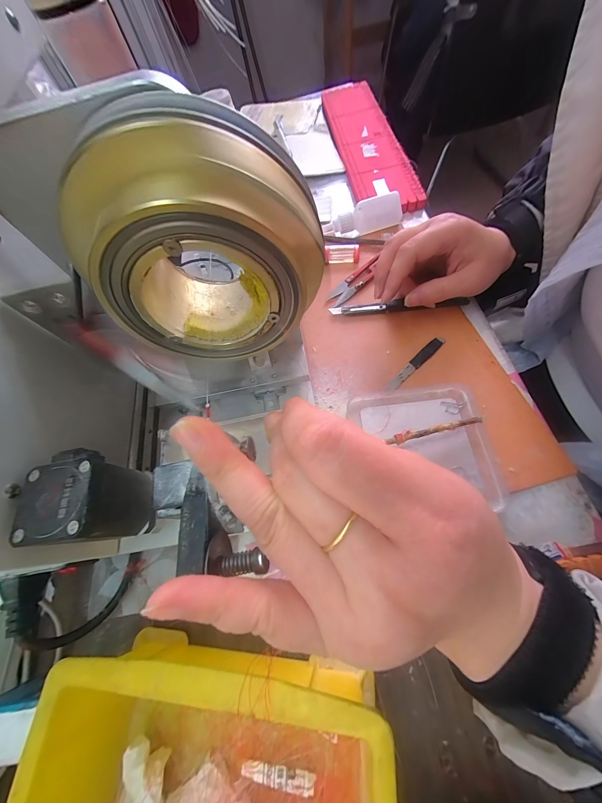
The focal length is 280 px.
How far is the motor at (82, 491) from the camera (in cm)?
17.1
